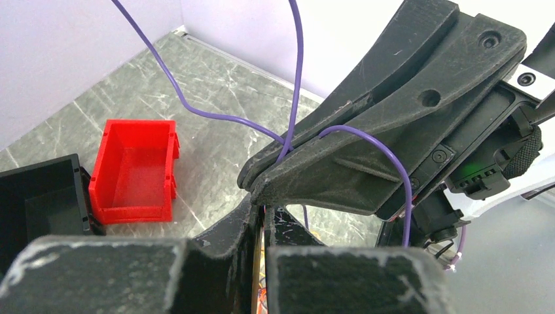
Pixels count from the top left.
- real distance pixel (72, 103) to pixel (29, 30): 16.2 cm
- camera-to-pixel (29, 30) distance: 48.3 cm
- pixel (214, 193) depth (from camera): 55.0 cm
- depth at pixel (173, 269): 3.3 cm
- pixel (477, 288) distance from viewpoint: 53.2 cm
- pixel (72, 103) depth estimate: 60.7 cm
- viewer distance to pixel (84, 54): 59.3 cm
